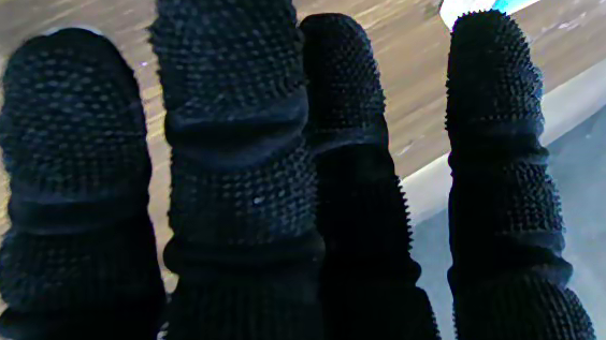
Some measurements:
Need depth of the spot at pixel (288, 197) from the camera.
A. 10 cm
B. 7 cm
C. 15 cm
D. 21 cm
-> B.
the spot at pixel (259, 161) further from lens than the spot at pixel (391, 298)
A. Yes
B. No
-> B.
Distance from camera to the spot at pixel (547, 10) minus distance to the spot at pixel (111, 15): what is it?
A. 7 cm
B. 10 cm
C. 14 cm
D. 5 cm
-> C.
